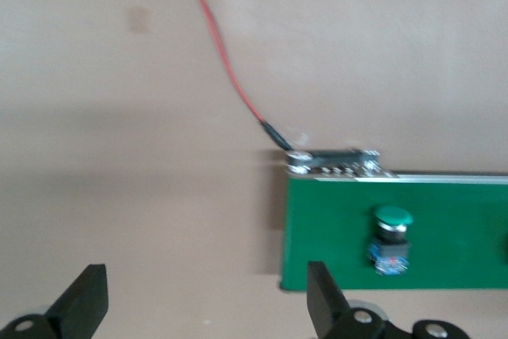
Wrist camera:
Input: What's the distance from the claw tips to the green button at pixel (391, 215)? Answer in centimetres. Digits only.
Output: 32.1
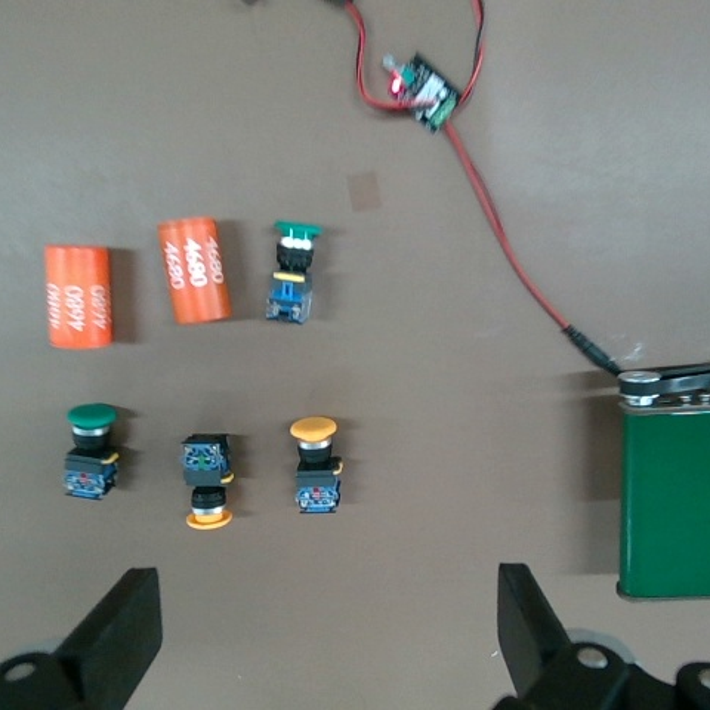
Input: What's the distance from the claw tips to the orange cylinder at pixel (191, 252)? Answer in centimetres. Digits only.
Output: 33.8
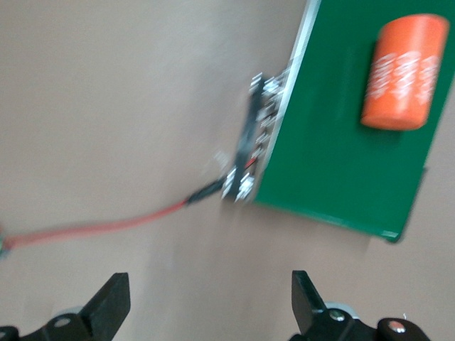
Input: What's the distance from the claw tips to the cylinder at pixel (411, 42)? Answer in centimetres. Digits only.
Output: 23.2
